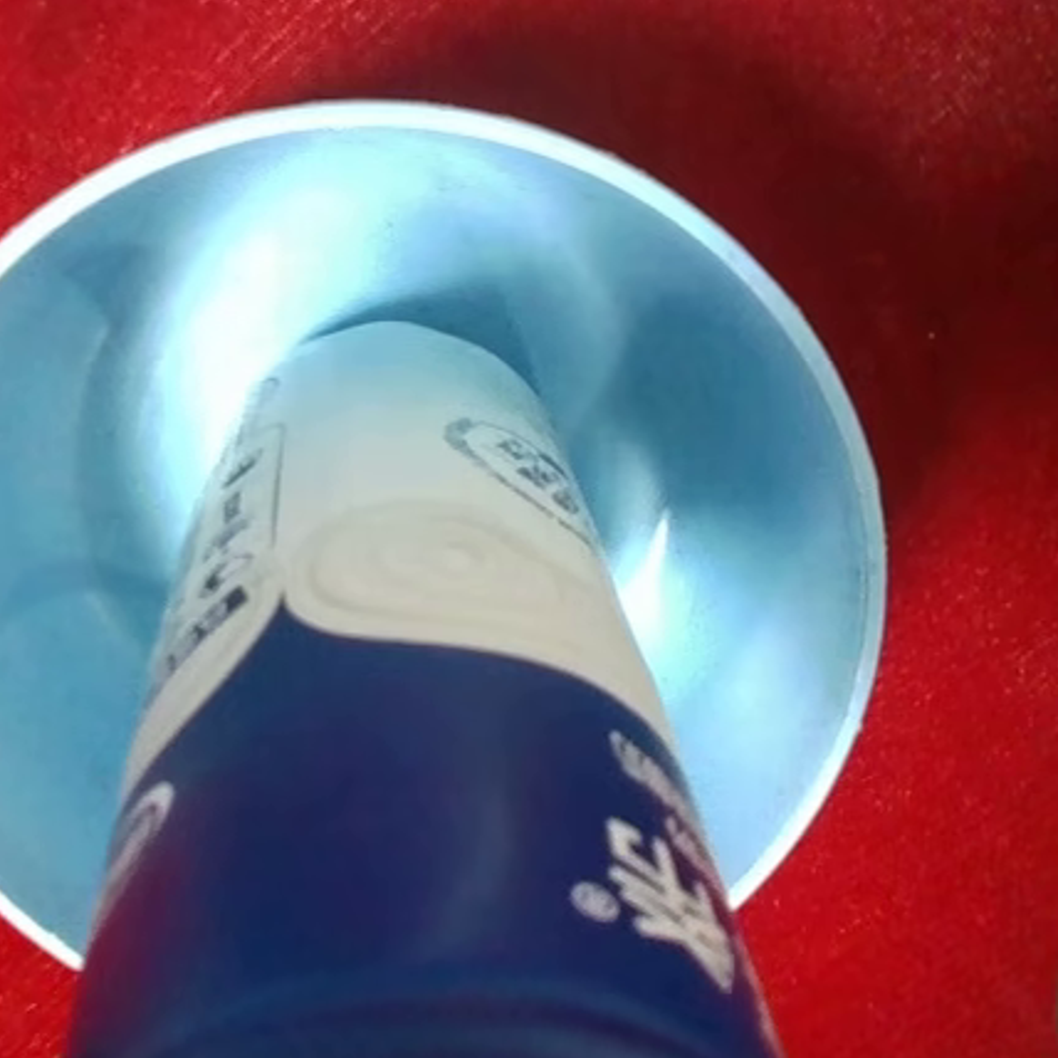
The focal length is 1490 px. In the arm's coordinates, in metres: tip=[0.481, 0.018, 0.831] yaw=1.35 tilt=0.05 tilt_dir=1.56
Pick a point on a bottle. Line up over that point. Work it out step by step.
Bottle: at (416, 915)
Going straight down, the gripper lands at: (398, 495)
Gap right in the picture ≈ -0.005 m
Gap up in the picture ≈ 0.022 m (measured in the arm's xy plane; from this camera angle, the point appears below the landing spot)
Picture right, in the arm's axes = (cos(yaw), sin(yaw)) = (cos(1.35), sin(1.35)) = (0.219, 0.976)
Picture up, in the arm's axes = (-sin(yaw), cos(yaw)) = (-0.976, 0.219)
Move = gap right × picture right + gap up × picture up = -0.005 × (0.219, 0.976) + 0.022 × (-0.976, 0.219) = (-0.023, 0.000) m
New position = tip + move = (0.481, 0.018) + (-0.023, 0.000) = (0.458, 0.018) m
Length of the move = √((-0.023)² + 0.000²) = 0.023 m
Lined up to begin with (within 0.02 m)? 0.023 ≥ 0.02, so no
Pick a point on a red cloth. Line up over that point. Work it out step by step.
Red cloth: at (950, 152)
Going straight down, the gripper lands at: (398, 495)
Gap right in the picture ≈ 0.076 m
Gap up in the picture ≈ 0.048 m
Picture right, in the arm's axes = (cos(yaw), sin(yaw)) = (cos(1.35), sin(1.35)) = (0.219, 0.976)
Picture up, in the arm's axes = (-sin(yaw), cos(yaw)) = (-0.976, 0.219)
Move = gap right × picture right + gap up × picture up = 0.076 × (0.219, 0.976) + 0.048 × (-0.976, 0.219) = (-0.030, 0.085) m
New position = tip + move = (0.481, 0.018) + (-0.030, 0.085) = (0.451, 0.103) m
Length of the move = √((-0.030)² + 0.085²) = 0.090 m
Lined up to begin with (within 0.02 m)? 0.090 ≥ 0.02, so no
